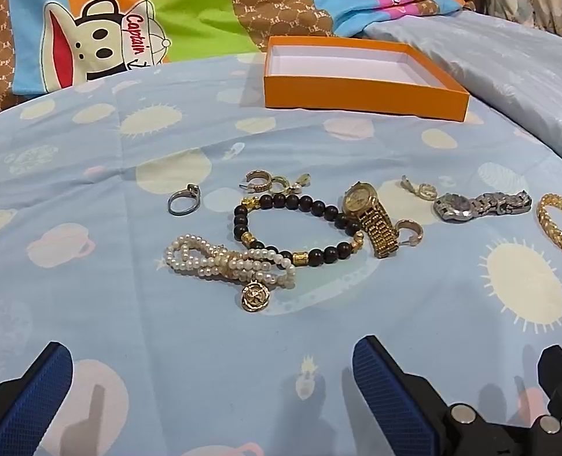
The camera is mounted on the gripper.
1. Can you tell me whether the surface at x=398, y=137 or the surface at x=117, y=17 is closer to the camera? Tell me briefly.
Going with the surface at x=398, y=137.
2. Compute the norm of the vector from the surface at x=117, y=17 to the surface at x=278, y=69. Use centimetres. No need to be exact. Tell me briefly.
Around 30cm.
3. Give me the range from the camera to the surface at x=50, y=103. Use centimetres. No need to be exact. Tell me briefly.
Around 38cm.
4. Which one is less deep in the scene, the surface at x=140, y=79 or the surface at x=245, y=212? Answer in a sentence.
The surface at x=245, y=212 is closest.
5. What depth does the camera see the surface at x=112, y=81 at? Use centimetres. No need to be exact. Tell me briefly.
42cm.
6. Looking at this photo, what's the depth of the surface at x=278, y=69? Use centimetres. No need to be exact. Answer in a sentence.
I'd estimate 43cm.
7. Can you estimate how far the surface at x=50, y=103 is from the surface at x=398, y=137? Use centimetres. No need to be exact. Tell me briefly.
Somewhere around 42cm.
